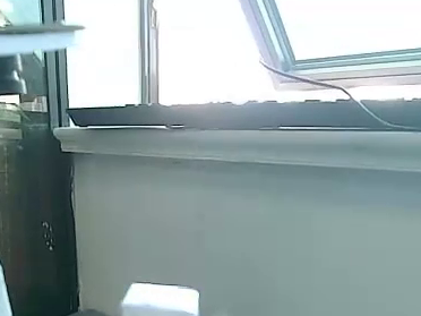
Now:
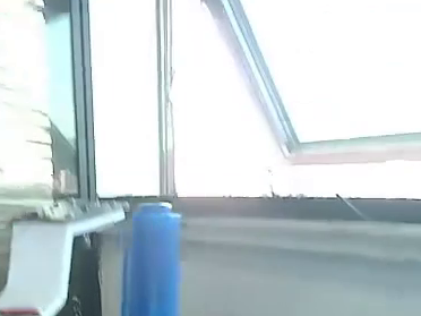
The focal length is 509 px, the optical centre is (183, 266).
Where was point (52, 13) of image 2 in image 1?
out of view
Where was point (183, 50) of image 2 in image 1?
out of view
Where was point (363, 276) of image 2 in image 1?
[374, 194]
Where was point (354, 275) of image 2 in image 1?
[364, 193]
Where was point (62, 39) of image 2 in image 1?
out of view
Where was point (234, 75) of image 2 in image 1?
out of view
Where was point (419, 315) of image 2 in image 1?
out of view
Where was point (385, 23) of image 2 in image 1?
out of view
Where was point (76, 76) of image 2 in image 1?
out of view
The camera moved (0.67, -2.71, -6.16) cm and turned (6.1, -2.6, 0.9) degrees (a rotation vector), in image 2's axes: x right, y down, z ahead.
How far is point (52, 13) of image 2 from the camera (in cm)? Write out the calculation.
In image 1: out of view, so can't triangulate
Estimated depth ≈ 76.8 cm
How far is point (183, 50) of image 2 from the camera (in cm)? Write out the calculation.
In image 1: out of view, so can't triangulate
Estimated depth ≈ 83.6 cm
